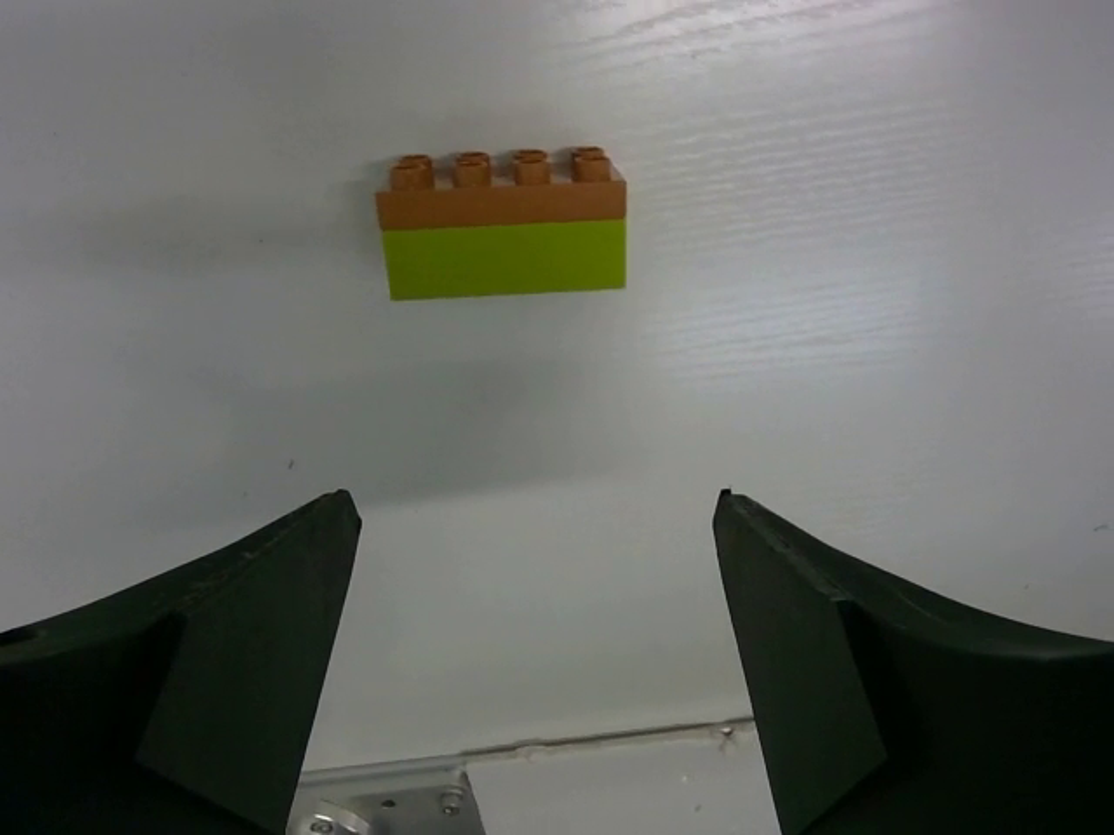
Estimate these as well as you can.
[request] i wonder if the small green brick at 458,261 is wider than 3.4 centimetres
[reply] No
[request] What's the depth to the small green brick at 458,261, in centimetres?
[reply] Around 17.9 centimetres
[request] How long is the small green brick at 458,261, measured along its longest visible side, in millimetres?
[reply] Around 62 millimetres
